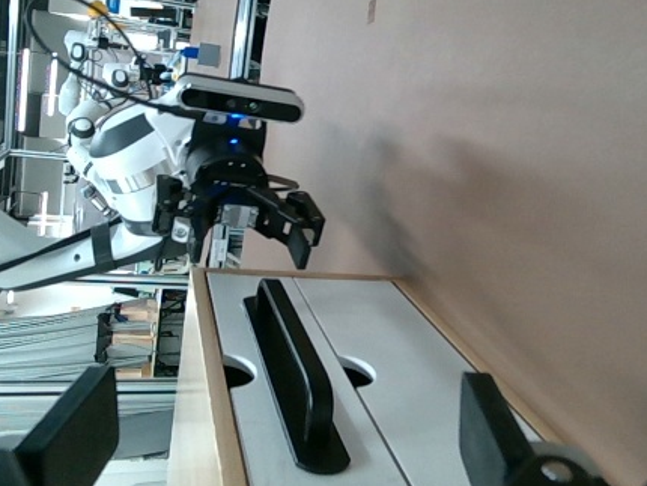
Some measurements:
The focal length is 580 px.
Question: The handle at x=316, y=432 within 0.07 metres of the fingers' ends?
Answer: Nope

